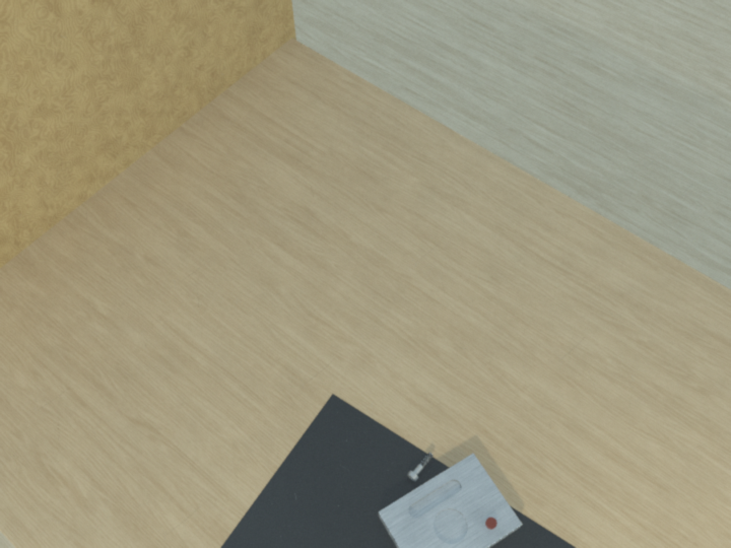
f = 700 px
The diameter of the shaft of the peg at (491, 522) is 0.6 inches.
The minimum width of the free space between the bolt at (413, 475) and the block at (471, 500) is 0.4 inches.
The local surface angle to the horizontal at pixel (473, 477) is 0 degrees.
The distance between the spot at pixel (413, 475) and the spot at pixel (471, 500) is 3.3 inches.
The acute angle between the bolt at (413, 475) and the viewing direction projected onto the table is 42 degrees.
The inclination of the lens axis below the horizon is 59 degrees.
